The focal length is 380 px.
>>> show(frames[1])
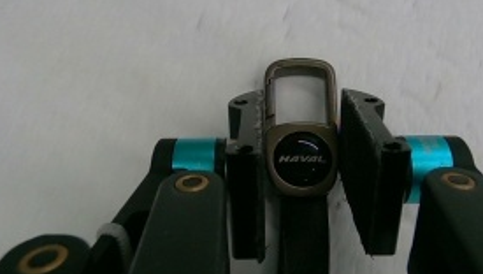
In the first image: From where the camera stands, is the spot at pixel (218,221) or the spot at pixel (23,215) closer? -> The spot at pixel (218,221)
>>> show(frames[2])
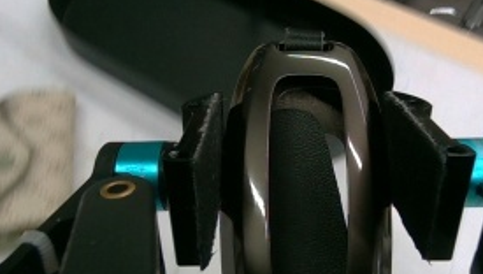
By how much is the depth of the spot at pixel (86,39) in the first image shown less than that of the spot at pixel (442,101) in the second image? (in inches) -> 7.4 in
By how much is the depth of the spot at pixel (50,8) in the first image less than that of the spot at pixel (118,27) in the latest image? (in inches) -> 8.6 in
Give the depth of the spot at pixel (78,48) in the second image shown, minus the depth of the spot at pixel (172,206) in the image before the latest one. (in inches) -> 9.4 in
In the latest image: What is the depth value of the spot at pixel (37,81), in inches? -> 12.1 in
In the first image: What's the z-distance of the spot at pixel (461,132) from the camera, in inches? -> 4.4 in
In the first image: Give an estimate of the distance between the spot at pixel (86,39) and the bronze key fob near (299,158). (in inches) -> 3.0 in
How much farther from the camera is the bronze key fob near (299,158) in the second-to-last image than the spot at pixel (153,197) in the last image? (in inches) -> 0.9 in
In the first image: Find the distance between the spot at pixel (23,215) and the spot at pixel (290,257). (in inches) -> 2.9 in
